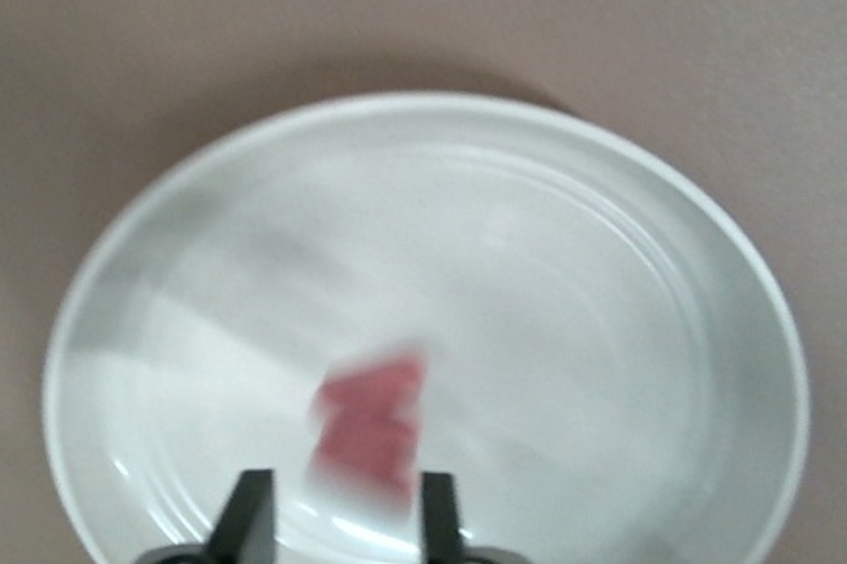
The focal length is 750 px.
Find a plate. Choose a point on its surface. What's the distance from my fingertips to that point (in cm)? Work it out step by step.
Where the fingertips would meet: pixel (350, 518), depth ≈ 16.4 cm
Plate: pixel (602, 331), depth ≈ 20.4 cm
Forward = object depth − fingertip depth = 20.4 − 16.4 = 4.0 cm
Right of the fingertips ≈ 6.6 cm
Down from the fingertips ≈ -3.7 cm
Straight-line distance = √(forward² + right² + down²) = √(4.0² + 6.6² + (-3.7)²) = 8.6 cm
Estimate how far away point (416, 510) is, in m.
0.230
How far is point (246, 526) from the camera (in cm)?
13.6
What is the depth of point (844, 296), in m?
0.203
